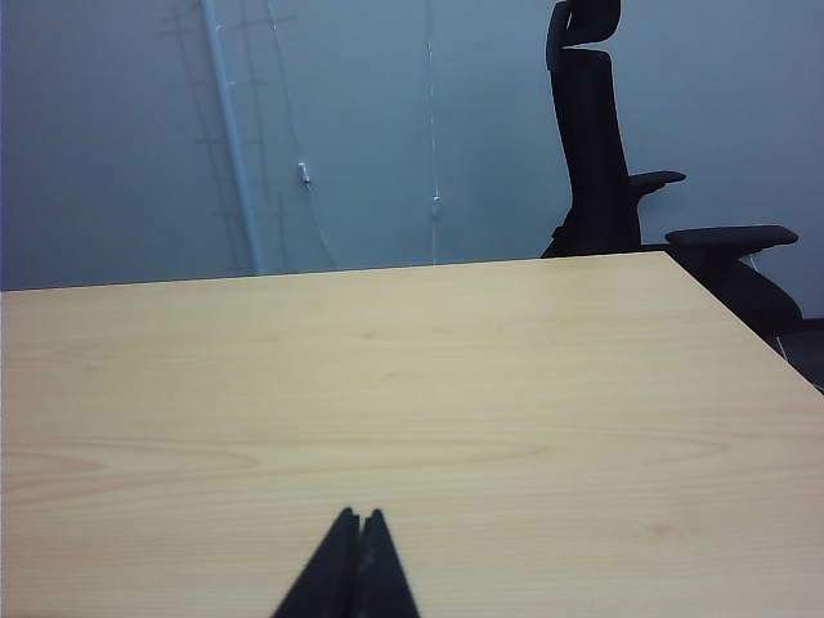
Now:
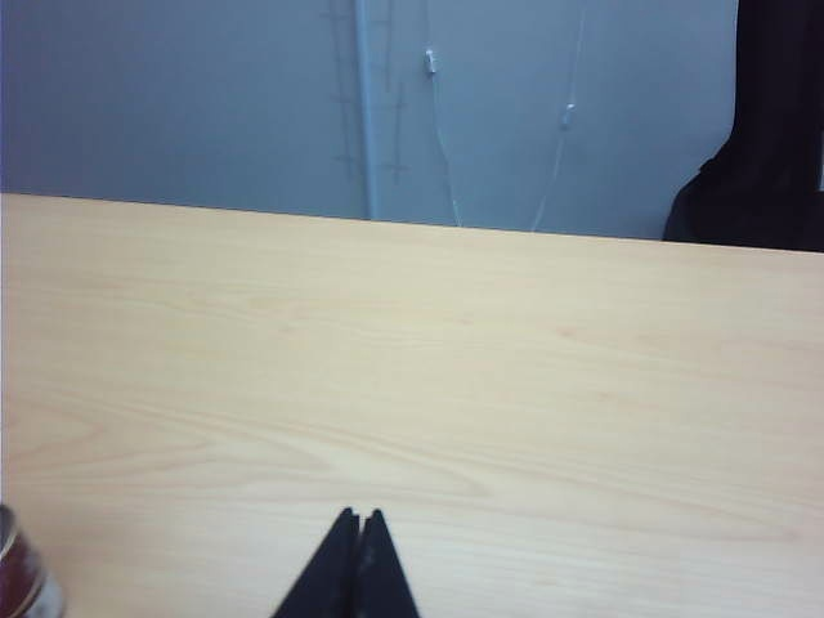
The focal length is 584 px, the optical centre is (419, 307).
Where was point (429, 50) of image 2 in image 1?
[301, 163]
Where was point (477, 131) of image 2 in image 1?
[357, 229]
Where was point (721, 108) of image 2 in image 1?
[566, 186]
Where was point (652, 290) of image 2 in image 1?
[451, 297]
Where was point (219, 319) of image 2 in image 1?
[21, 370]
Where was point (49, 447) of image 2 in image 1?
out of view
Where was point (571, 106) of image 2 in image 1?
[436, 198]
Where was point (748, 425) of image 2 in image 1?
[512, 379]
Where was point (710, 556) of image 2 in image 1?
[454, 477]
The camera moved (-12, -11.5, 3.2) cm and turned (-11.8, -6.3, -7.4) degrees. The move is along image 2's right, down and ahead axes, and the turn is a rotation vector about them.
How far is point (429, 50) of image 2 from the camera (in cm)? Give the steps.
In image 1: (301, 163)
Lens distortion: small
Corrected for the turn = (301, 163) rotated by (11.8, 6.3, 7.4) degrees = (389, 19)
Shift in x = 389 - 429 = -40 px
Pixels from centre = 389 - 419 = -30 px
Depth = (focal length * move right - pixels from centre * move ahead) / shift = (584 * (-12) - (-30) * 3.2) / (-40) = (-7008 - (-96)) / (-40) = -6912 / (-40) = 172.8 cm
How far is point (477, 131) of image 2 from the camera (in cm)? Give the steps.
In image 1: (357, 229)
Lens distortion: small
Corrected for the turn = (357, 229) rotated by (11.8, 6.3, 7.4) degrees = (439, 99)
Shift in x = 439 - 477 = -38 px
Pixels from centre = 439 - 419 = 20 px
Depth = (focal length * move right - pixels from centre * move ahead) / shift = (584 * (-12) - 20 * 3.2) / (-38) = (-7008 - 64) / (-38) = -7072 / (-38) = 186.1 cm
